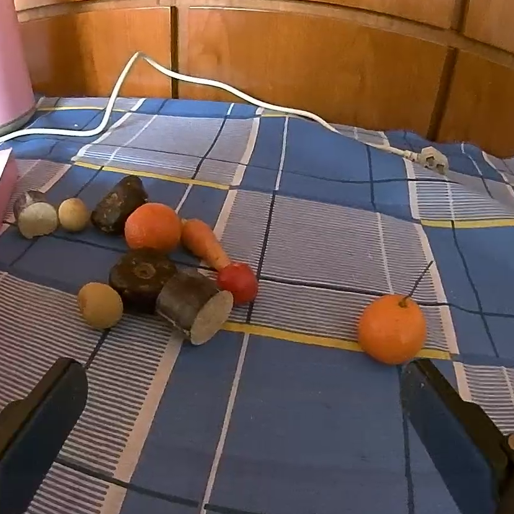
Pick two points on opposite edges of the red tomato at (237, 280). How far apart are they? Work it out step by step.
Physical size ≈ 2.6 cm
Endpoints: (226, 267), (254, 299)
Apparent size = sqrt((254 - 226)^2 + (299 - 267)^2) = 43 px
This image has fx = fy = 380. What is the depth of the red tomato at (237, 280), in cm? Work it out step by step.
Depth = focal length * physical size / apparent size = 380 * 2.6 / 43 = 23.0 cm
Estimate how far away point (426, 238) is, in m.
0.306
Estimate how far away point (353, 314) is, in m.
0.235
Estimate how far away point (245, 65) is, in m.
0.492
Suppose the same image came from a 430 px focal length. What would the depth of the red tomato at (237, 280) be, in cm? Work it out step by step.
Depth = focal length * physical size / apparent size = 430 * 2.6 / 43 = 26.0 cm
